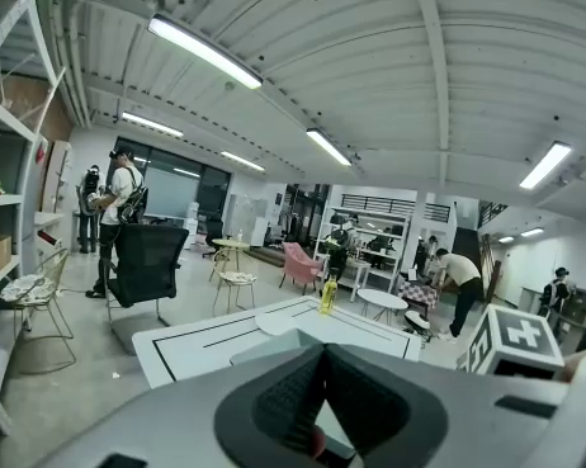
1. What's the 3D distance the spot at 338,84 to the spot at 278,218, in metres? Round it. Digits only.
3.6
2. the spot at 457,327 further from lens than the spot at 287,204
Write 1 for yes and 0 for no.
0
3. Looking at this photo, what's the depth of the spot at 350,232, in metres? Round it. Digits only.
3.0
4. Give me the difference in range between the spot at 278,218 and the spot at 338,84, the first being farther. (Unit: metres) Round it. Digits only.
3.2
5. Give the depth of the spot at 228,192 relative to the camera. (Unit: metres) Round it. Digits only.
4.9
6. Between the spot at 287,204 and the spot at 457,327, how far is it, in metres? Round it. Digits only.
4.4
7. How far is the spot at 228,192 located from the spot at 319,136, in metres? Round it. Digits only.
3.1
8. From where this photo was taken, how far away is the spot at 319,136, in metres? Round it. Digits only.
2.6
